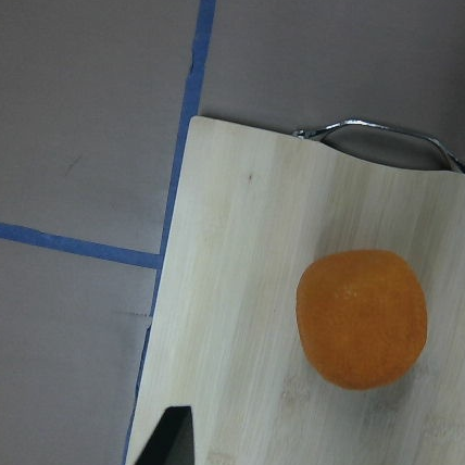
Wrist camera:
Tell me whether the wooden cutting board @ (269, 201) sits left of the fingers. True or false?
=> True.
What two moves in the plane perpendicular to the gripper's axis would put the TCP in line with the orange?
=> Right 15 mm, up 15 mm.
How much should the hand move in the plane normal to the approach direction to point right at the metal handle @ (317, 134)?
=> Left 4 mm, up 103 mm.
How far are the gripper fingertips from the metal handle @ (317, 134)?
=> 170 mm.
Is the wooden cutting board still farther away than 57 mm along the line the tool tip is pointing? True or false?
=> True.
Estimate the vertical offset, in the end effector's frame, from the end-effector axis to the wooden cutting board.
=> Up 65 mm.
